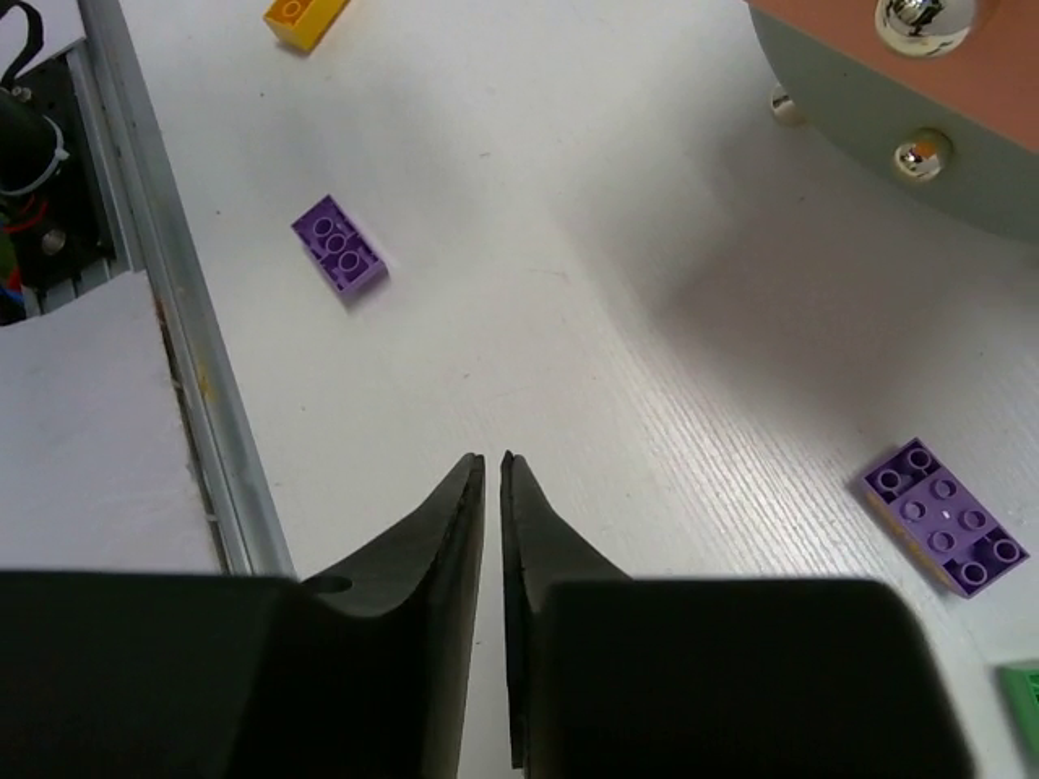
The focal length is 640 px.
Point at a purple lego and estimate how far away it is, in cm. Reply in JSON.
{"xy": [953, 536], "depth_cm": 26.6}
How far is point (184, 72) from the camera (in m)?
0.481
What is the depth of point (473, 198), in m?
0.391
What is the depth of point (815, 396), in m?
0.314
